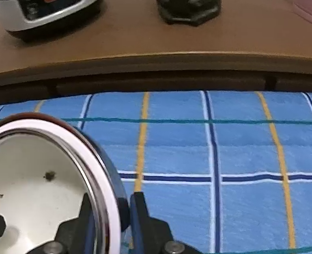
If I'm looking through this camera, how far away is pixel (125, 12)?
Answer: 43.2 cm, roughly.
Nearer to camera: pixel (142, 186), or pixel (107, 225)?
Answer: Pixel (107, 225) is nearer the lens.
I want to know how far pixel (27, 95) is from the camera.
Answer: It's about 38.8 cm away.
